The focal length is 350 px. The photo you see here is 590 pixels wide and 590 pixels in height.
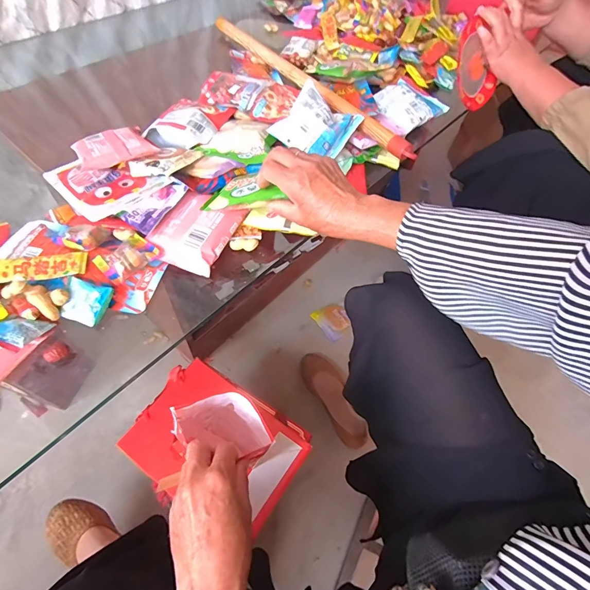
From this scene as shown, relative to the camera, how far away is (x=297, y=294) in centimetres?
103.0

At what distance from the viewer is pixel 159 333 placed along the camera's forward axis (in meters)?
0.883

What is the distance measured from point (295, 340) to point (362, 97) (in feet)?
1.916

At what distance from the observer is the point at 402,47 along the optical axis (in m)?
0.796

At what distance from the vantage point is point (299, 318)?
99.0cm

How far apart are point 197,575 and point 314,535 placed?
52.5 cm

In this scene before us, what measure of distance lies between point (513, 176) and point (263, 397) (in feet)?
2.250

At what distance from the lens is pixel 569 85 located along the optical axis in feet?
1.987

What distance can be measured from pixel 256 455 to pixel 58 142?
3.159 ft

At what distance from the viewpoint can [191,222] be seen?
1.518ft

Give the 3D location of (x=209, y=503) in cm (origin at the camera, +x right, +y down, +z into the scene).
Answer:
(-7.3, 17.9, 30.2)

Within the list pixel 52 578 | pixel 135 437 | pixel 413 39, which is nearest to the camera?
pixel 135 437

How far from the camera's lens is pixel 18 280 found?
403 millimetres

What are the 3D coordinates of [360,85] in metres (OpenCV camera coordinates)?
(0.132, -0.422, 0.710)

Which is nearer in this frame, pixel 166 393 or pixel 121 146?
pixel 121 146

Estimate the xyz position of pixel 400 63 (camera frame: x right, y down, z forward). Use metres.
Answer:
(0.236, -0.520, 0.789)

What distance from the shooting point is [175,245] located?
0.449 metres

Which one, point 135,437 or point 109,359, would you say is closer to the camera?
point 135,437

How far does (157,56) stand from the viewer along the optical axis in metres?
0.951

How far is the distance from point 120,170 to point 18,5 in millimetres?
533

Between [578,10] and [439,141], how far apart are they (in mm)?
634

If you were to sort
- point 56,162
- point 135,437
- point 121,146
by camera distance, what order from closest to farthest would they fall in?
point 121,146 → point 135,437 → point 56,162
